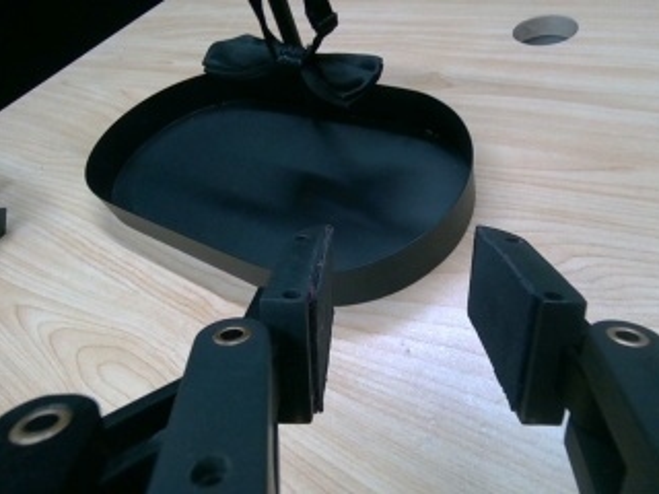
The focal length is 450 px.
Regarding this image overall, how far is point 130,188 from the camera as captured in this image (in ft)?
1.178

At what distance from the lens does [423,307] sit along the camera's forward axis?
21.8cm

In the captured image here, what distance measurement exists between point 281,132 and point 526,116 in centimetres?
17.8

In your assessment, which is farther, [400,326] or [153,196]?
[153,196]

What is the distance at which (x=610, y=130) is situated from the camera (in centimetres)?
25.6

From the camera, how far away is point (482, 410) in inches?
7.03

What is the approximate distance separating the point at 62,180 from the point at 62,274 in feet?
0.409

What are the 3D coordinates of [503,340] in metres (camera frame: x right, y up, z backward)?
(0.033, -0.018, -0.083)

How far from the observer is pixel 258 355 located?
66mm

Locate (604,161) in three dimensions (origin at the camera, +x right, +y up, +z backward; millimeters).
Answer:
(157, 49, -242)

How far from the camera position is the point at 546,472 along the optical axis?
0.519 feet

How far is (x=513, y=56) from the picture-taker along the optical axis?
1.095ft

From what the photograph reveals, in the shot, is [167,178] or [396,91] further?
[167,178]

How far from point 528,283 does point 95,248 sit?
319mm

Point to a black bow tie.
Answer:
[295, 62]

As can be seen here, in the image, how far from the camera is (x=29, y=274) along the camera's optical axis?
0.326 m

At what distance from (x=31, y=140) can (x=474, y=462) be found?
0.503m

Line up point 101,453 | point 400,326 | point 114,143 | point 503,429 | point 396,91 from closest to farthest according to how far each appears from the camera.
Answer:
point 101,453 → point 503,429 → point 400,326 → point 396,91 → point 114,143
